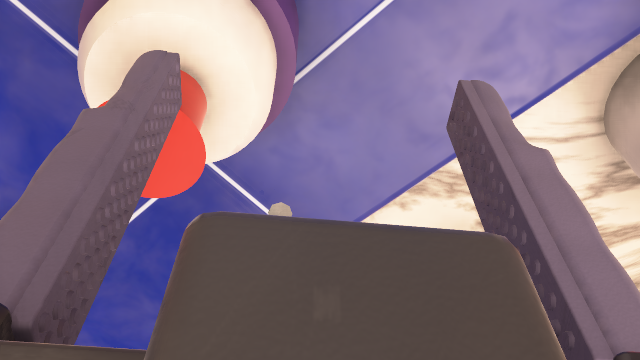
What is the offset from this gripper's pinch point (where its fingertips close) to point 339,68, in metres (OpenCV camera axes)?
(0.012, -0.042, 0.175)

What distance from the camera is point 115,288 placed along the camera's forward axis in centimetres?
44.8

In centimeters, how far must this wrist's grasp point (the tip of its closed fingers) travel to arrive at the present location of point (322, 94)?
18.7

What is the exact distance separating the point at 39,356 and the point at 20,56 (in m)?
0.327

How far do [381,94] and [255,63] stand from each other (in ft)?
0.410

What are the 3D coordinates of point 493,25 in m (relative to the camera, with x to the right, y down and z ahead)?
(0.102, -0.091, 0.326)

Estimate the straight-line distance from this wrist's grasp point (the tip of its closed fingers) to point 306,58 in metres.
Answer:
0.178

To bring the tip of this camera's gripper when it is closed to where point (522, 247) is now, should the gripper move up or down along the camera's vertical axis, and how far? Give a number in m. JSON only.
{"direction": "down", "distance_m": 0.040}

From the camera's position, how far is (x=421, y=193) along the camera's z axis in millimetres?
445

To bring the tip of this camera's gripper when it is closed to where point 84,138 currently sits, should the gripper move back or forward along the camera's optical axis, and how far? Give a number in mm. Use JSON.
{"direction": "back", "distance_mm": 50}

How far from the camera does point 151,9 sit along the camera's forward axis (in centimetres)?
22.9

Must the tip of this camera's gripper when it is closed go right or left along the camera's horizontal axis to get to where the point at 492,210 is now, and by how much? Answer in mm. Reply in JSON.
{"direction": "right", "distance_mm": 40}

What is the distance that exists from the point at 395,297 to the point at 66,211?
0.073m

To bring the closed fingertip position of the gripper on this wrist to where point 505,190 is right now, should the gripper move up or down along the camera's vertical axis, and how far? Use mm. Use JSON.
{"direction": "down", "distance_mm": 29}

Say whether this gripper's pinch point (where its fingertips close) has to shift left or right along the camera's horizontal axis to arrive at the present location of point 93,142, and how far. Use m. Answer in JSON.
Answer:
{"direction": "left", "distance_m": 0.046}

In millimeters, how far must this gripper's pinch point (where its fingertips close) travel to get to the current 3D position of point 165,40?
100

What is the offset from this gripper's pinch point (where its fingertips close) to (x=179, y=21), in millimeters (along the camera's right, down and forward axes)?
(-58, -39, 64)

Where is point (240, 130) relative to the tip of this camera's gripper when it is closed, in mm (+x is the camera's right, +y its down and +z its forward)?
(-37, 3, 94)

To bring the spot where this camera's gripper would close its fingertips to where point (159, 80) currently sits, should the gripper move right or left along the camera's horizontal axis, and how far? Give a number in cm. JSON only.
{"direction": "left", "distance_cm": 4.1}

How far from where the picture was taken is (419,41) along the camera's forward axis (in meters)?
0.332
